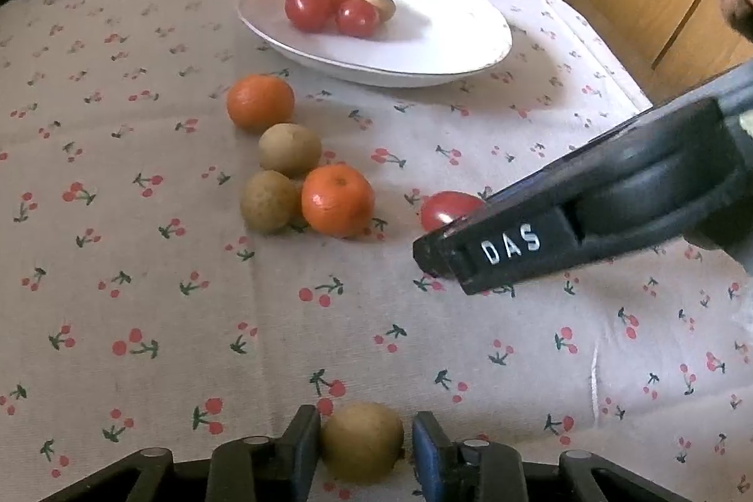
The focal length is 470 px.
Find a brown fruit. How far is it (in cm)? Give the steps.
Position in the image: (361, 443)
Opposite edges: (362, 401), (362, 485)
Size in the image = 485 - 401 = 84 px
Actual size ≈ 2.8 cm
Depth = focal length · actual size / size in the image = 470 · 2.8 / 84 = 15.7 cm
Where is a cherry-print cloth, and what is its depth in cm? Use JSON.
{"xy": [58, 266], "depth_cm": 17.8}
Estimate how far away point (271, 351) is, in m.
0.184
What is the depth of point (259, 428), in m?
0.169
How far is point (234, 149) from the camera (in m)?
0.226
